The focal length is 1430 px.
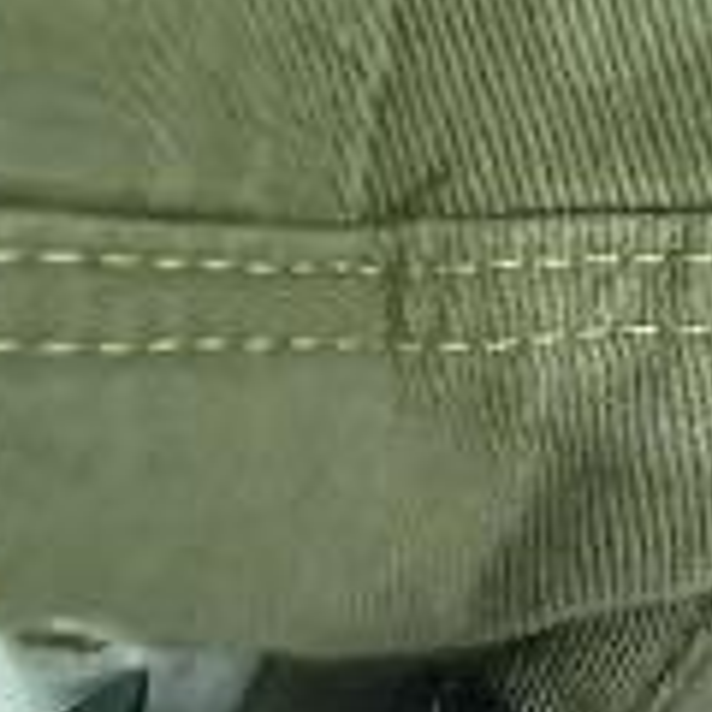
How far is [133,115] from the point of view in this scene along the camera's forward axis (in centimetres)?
10.3

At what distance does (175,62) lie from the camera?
0.10 meters

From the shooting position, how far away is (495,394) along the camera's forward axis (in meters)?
0.11

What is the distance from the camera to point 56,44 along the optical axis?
101 millimetres

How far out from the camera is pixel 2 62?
100mm

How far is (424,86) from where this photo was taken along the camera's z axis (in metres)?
0.11

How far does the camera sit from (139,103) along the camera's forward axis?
103mm

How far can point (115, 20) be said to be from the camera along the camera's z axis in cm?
10.1

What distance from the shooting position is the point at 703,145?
11.2 centimetres
